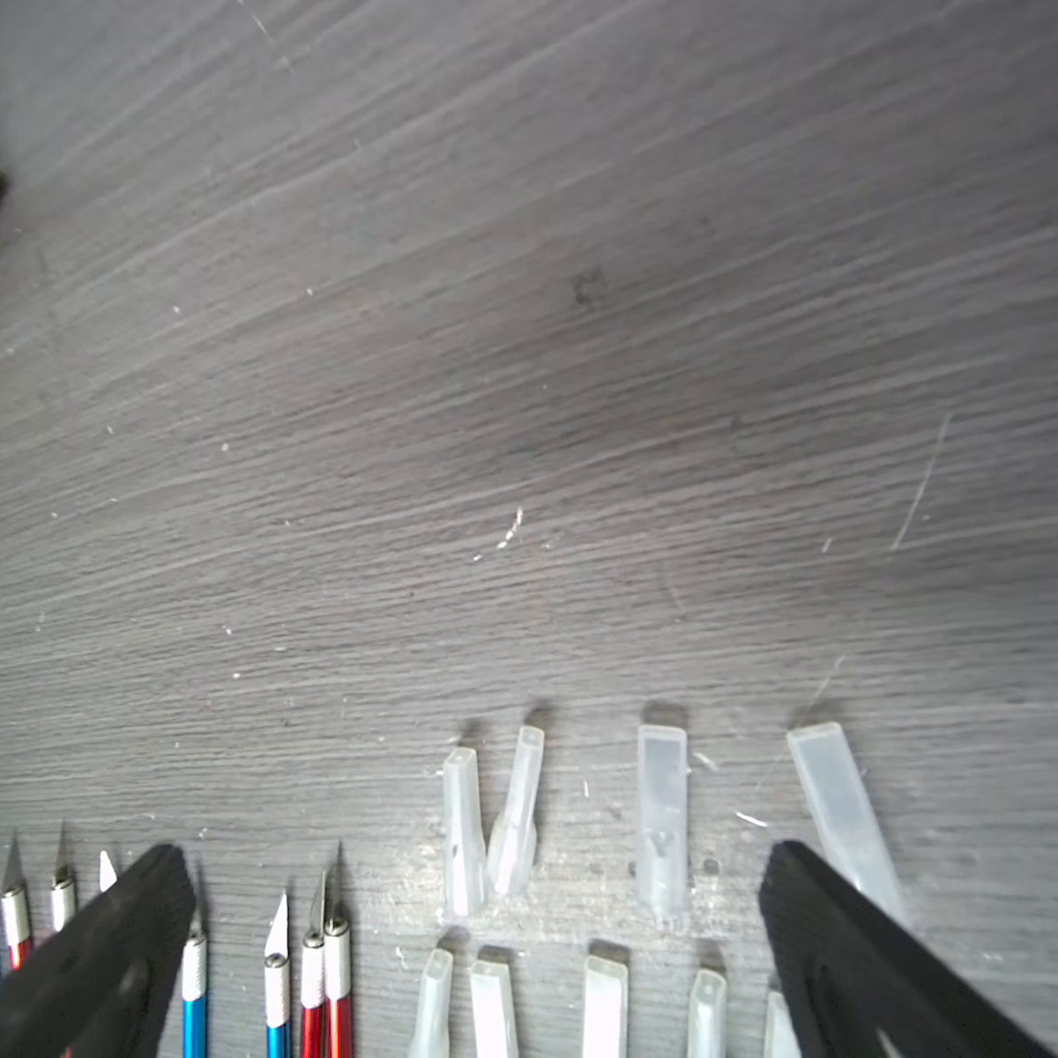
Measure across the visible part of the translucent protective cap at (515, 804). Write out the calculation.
True span ≈ 4.8 cm
Edge pixels: (507, 896), (522, 727)
Span in pixels = √((522 - 507)² + (896 - 727)²) = 170 px
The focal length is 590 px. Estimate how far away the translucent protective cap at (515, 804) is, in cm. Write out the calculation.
Distance from the camera = focal length × true span / span in pixels = 590 × 4.8 / 170 = 16.7 cm
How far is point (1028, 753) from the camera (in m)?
0.125
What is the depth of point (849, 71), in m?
0.127
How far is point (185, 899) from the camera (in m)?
0.083
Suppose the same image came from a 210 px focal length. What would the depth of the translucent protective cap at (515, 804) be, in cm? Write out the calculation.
Distance from the camera = focal length × true span / span in pixels = 210 × 4.8 / 170 = 5.9 cm
